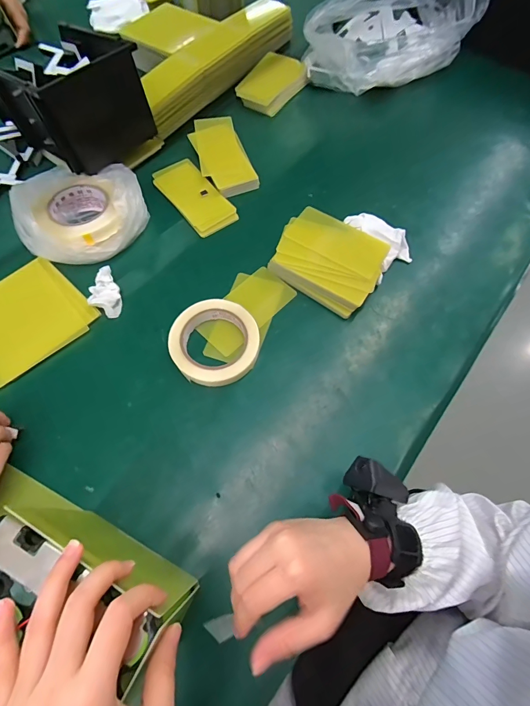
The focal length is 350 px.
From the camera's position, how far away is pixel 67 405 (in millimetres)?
424

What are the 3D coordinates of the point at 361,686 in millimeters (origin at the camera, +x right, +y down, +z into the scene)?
(91, 315, 329)

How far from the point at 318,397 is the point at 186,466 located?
17.3cm

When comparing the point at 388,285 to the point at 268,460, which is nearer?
the point at 268,460

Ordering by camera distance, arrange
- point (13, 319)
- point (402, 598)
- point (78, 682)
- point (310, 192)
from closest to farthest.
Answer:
point (78, 682) < point (402, 598) < point (13, 319) < point (310, 192)

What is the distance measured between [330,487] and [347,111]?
26.95 inches

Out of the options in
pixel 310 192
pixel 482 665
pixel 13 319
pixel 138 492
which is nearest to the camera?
pixel 482 665

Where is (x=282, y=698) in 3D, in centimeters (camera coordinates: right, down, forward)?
(2.1, 41.8, 42.2)

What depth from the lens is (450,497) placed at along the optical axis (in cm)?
33.0

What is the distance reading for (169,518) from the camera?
14.55 inches

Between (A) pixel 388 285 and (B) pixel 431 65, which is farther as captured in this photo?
(B) pixel 431 65

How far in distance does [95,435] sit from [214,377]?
0.153 meters

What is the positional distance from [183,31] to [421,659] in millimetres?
999

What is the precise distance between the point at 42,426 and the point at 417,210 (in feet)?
1.987

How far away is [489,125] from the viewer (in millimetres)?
647

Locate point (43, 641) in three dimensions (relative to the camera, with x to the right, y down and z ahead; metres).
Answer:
(-0.124, 0.162, 0.195)

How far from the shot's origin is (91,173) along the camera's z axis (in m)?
0.522

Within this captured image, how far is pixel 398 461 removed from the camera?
0.393m

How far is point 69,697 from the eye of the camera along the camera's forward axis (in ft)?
0.585

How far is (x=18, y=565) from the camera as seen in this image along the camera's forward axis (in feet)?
0.750

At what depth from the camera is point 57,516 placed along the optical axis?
1.145 feet

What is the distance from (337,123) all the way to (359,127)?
1.82 inches

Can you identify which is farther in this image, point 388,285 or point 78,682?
point 388,285
